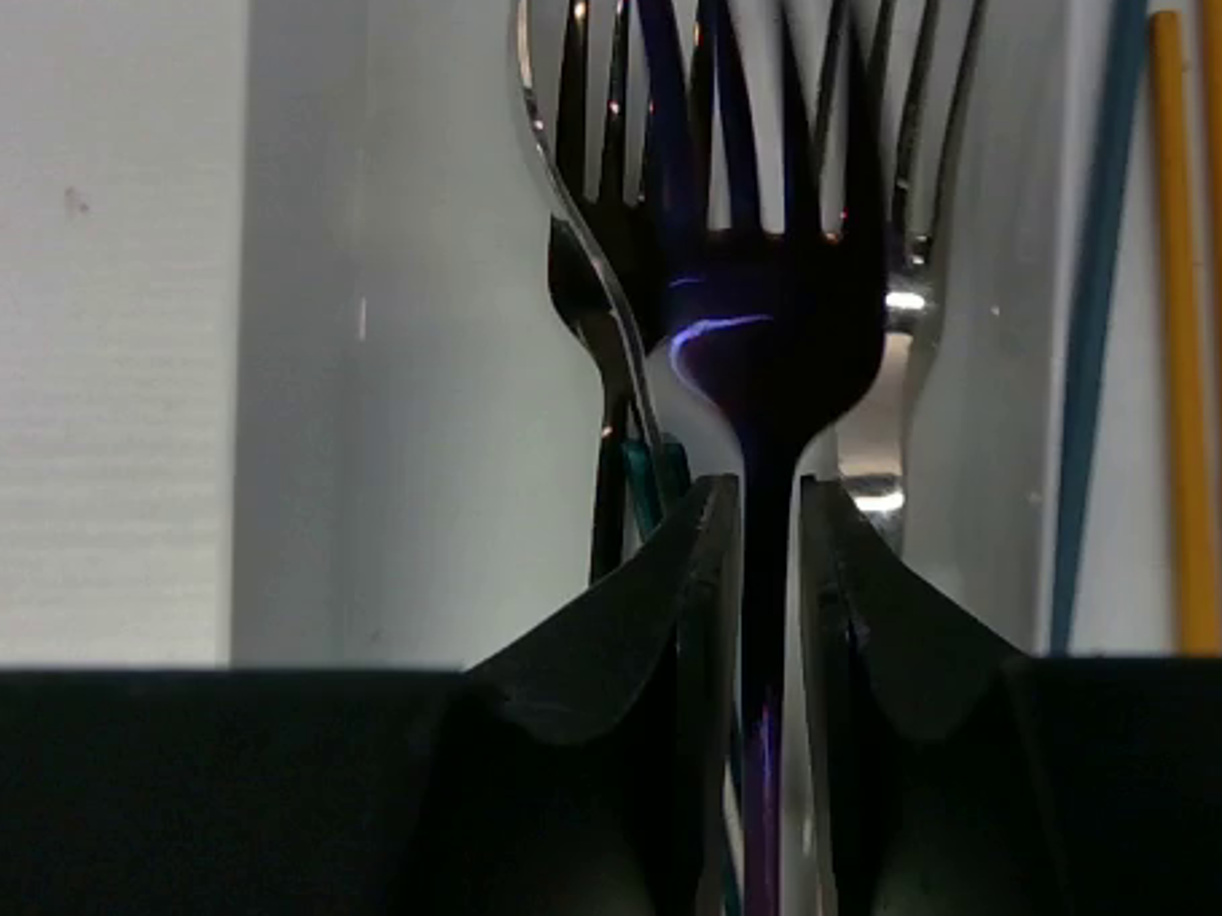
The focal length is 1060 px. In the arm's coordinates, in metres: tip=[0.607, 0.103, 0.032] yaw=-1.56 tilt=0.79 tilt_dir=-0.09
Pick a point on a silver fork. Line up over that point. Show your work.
Silver fork: at (876, 431)
Going straight down, the gripper lands at: (764, 501)
Offset right in the picture ≈ 0.016 m
Offset up in the picture ≈ 0.008 m
Picture right, in the arm's axes = (cos(yaw), sin(yaw)) = (cos(-1.56), sin(-1.56)) = (0.011, -1.000)
Picture up, in the arm's axes = (-sin(yaw), cos(yaw)) = (1.000, 0.011)
Move = offset right · picture right + offset up · picture up = 0.016 · (0.011, -1.000) + 0.008 · (1.000, 0.011) = (0.008, -0.016) m
Goal = tip + move = (0.607, 0.103) + (0.008, -0.016) = (0.615, 0.087) m
Length of the move = √(0.008² + (-0.016)²) = 0.018 m
Already lined up (within 0.02 m)? 0.018 < 0.02, so yes
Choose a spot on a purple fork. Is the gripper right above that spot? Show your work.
Purple fork: at (777, 318)
Going straight down, the gripper lands at: (764, 501)
Offset right in the picture ≈ 0.001 m
Offset up in the picture ≈ 0.025 m
Picture right, in the arm's axes = (cos(yaw), sin(yaw)) = (cos(-1.56), sin(-1.56)) = (0.011, -1.000)
Picture up, in the arm's axes = (-sin(yaw), cos(yaw)) = (1.000, 0.011)
Move = offset right · picture right + offset up · picture up = 0.001 · (0.011, -1.000) + 0.025 · (1.000, 0.011) = (0.025, -0.001) m
Goal = tip + move = (0.607, 0.103) + (0.025, -0.001) = (0.632, 0.102) m
Length of the move = √(0.025² + (-0.001)²) = 0.025 m
Lined up (within 0.02 m)? 0.025 ≥ 0.02, so no
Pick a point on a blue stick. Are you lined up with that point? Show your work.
Blue stick: at (1091, 288)
Going straight down, the gripper lands at: (764, 501)
Offset right in the picture ≈ 0.051 m
Offset up in the picture ≈ 0.028 m
Picture right, in the arm's axes = (cos(yaw), sin(yaw)) = (cos(-1.56), sin(-1.56)) = (0.011, -1.000)
Picture up, in the arm's axes = (-sin(yaw), cos(yaw)) = (1.000, 0.011)
Move = offset right · picture right + offset up · picture up = 0.051 · (0.011, -1.000) + 0.028 · (1.000, 0.011) = (0.029, -0.051) m
Goal = tip + move = (0.607, 0.103) + (0.029, -0.051) = (0.636, 0.052) m
Length of the move = √(0.029² + (-0.051)²) = 0.059 m
Lined up (within 0.02 m)? 0.059 ≥ 0.02, so no
